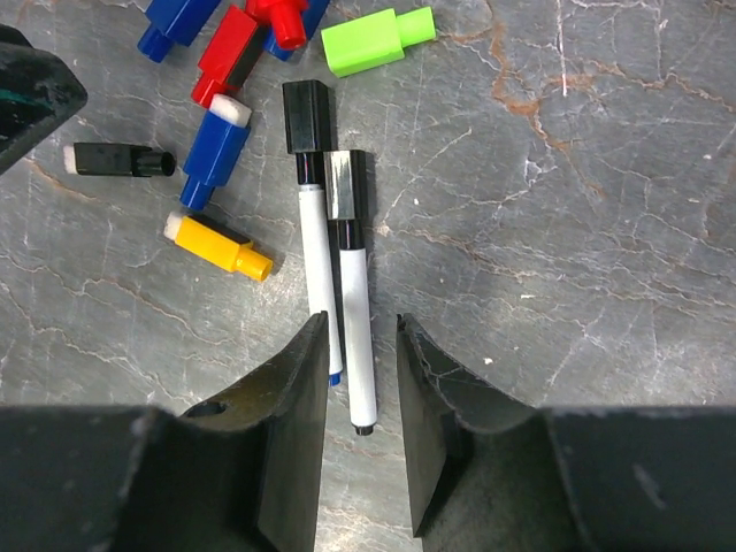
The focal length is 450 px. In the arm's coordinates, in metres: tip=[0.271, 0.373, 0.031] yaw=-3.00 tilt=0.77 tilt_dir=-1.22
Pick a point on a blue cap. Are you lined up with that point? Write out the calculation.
Blue cap: pixel (154, 45)
Spot straight below the gripper: (369, 319)
Gap right in the picture ≈ -0.074 m
Gap up in the picture ≈ 0.095 m
Picture right, in the arm's axes = (cos(yaw), sin(yaw)) = (cos(-3.00), sin(-3.00)) = (-0.990, -0.141)
Picture up, in the arm's axes = (-sin(yaw), cos(yaw)) = (0.141, -0.990)
Move = gap right × picture right + gap up × picture up = -0.074 × (-0.990, -0.141) + 0.095 × (0.141, -0.990) = (0.087, -0.084) m
Goal = tip + move = (0.271, 0.373) + (0.087, -0.084) = (0.358, 0.289) m
Distance to move = √(0.087² + (-0.084)²) = 0.121 m
Lined up (within 0.02 m)? 0.121 ≥ 0.02, so no
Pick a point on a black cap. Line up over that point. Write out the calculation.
Black cap: pixel (307, 117)
Spot straight below the gripper: (369, 319)
Gap right in the picture ≈ -0.018 m
Gap up in the picture ≈ 0.069 m
Picture right, in the arm's axes = (cos(yaw), sin(yaw)) = (cos(-3.00), sin(-3.00)) = (-0.990, -0.141)
Picture up, in the arm's axes = (-sin(yaw), cos(yaw)) = (0.141, -0.990)
Move = gap right × picture right + gap up × picture up = -0.018 × (-0.990, -0.141) + 0.069 × (0.141, -0.990) = (0.028, -0.066) m
Goal = tip + move = (0.271, 0.373) + (0.028, -0.066) = (0.299, 0.307) m
Distance to move = √(0.028² + (-0.066)²) = 0.072 m
Lined up to begin with (within 0.02 m)? 0.072 ≥ 0.02, so no
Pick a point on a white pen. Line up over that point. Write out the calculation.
White pen: pixel (343, 166)
Spot straight below the gripper: (369, 319)
Gap right in the picture ≈ -0.007 m
Gap up in the picture ≈ 0.053 m
Picture right, in the arm's axes = (cos(yaw), sin(yaw)) = (cos(-3.00), sin(-3.00)) = (-0.990, -0.141)
Picture up, in the arm's axes = (-sin(yaw), cos(yaw)) = (0.141, -0.990)
Move = gap right × picture right + gap up × picture up = -0.007 × (-0.990, -0.141) + 0.053 × (0.141, -0.990) = (0.014, -0.051) m
Goal = tip + move = (0.271, 0.373) + (0.014, -0.051) = (0.285, 0.322) m
Distance to move = √(0.014² + (-0.051)²) = 0.053 m
Lined up to begin with (within 0.02 m)? 0.053 ≥ 0.02, so no
